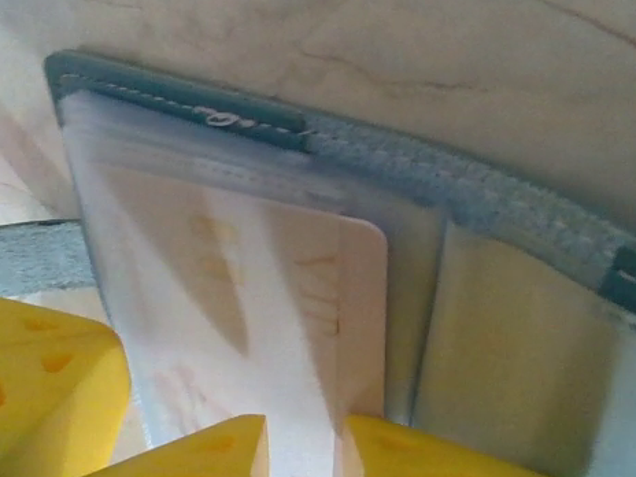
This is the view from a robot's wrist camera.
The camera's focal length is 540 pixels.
| lens-to-credit card at (277, 320) distance | 8.6cm |
| the spot at pixel (8, 21) camera range | 10.7cm |
| camera depth of the spot at pixel (516, 217) | 6.2cm |
| range the spot at pixel (246, 178) to the credit card at (277, 320) | 2.4cm |
| the spot at pixel (298, 448) observed depth | 10.1cm |
| the spot at pixel (250, 235) camera distance | 8.1cm |
